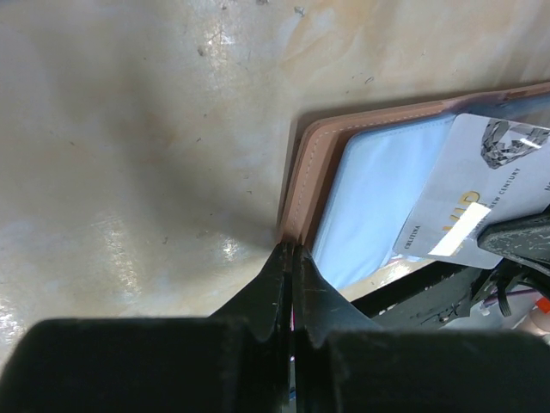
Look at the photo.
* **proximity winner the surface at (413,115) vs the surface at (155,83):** surface at (155,83)
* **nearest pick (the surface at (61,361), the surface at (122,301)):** surface at (61,361)
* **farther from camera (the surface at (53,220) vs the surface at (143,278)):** surface at (143,278)
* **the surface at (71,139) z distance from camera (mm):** 84
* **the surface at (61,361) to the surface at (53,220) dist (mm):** 74
